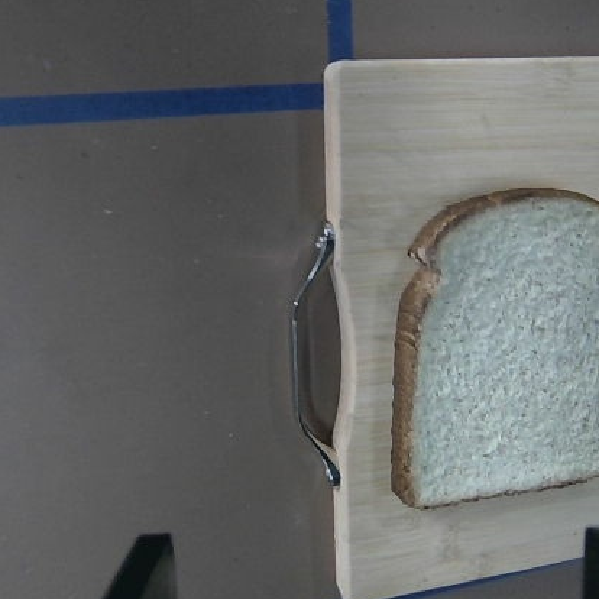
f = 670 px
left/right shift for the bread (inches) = 2.6 right
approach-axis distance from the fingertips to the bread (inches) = 5.0
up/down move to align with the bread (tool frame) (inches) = 1.2 up
